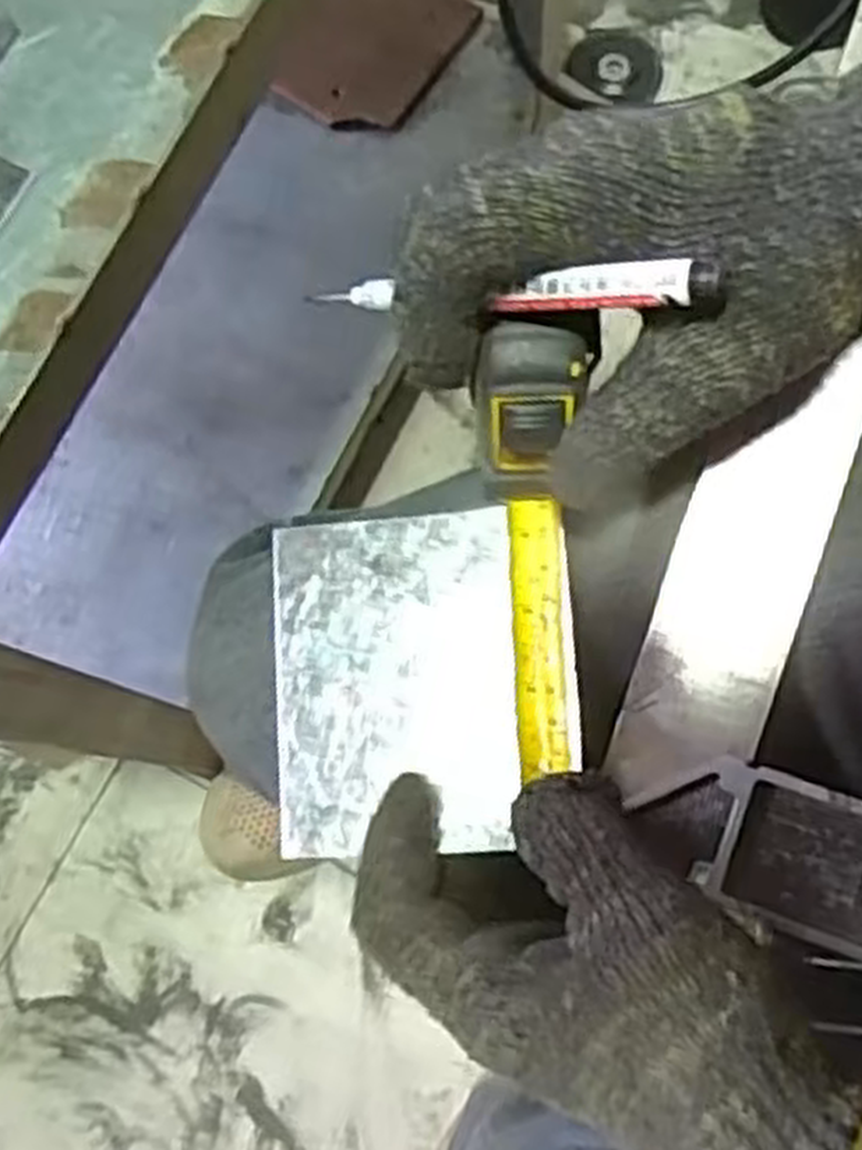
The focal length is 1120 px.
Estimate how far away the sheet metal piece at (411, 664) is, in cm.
36.3
